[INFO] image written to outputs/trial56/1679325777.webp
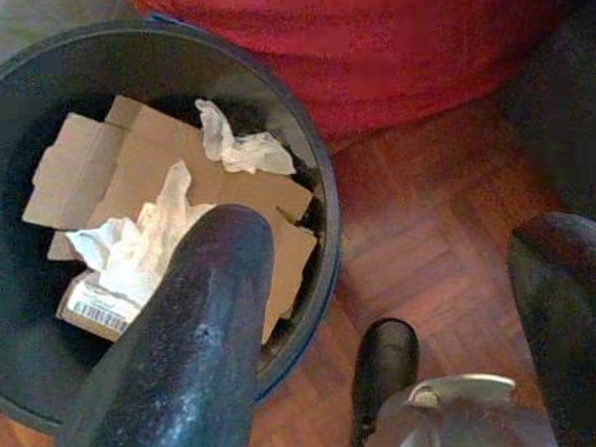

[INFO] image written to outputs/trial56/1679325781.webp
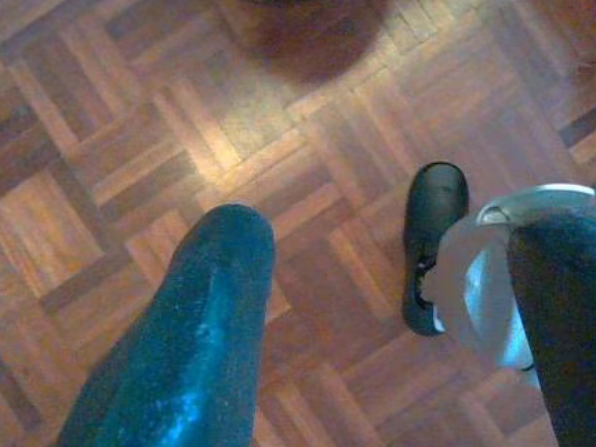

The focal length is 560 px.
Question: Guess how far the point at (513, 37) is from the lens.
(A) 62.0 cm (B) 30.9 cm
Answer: A

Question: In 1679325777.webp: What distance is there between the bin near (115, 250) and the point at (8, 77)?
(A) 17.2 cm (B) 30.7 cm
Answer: A

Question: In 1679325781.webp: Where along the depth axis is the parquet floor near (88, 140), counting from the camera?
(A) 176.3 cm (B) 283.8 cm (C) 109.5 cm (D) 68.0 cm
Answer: D

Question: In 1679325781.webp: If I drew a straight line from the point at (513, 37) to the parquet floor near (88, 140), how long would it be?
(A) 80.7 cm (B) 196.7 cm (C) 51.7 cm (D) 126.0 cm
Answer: C

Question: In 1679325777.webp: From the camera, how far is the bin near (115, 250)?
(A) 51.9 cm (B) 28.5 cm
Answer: A

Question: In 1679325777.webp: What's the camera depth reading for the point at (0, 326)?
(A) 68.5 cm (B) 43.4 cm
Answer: B

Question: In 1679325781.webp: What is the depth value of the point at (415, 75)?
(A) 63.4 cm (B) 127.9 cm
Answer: A

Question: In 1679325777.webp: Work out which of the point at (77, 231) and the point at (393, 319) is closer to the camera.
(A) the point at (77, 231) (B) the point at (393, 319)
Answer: A

